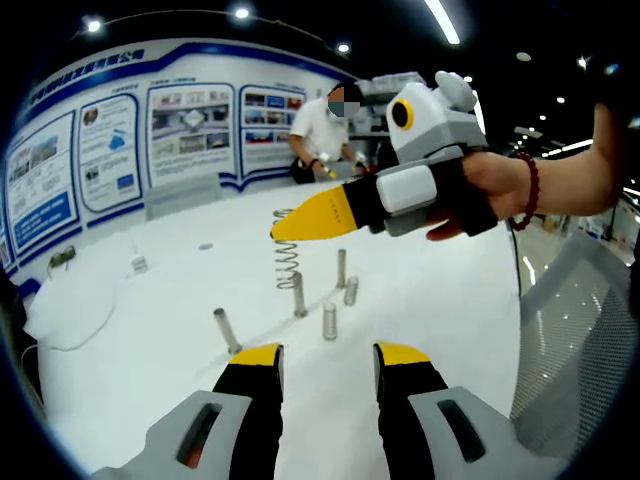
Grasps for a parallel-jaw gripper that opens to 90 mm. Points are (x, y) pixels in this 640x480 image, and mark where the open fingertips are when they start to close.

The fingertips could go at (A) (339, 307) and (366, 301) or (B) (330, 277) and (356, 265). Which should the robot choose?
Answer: B

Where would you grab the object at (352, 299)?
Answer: [[330, 275], [356, 271]]

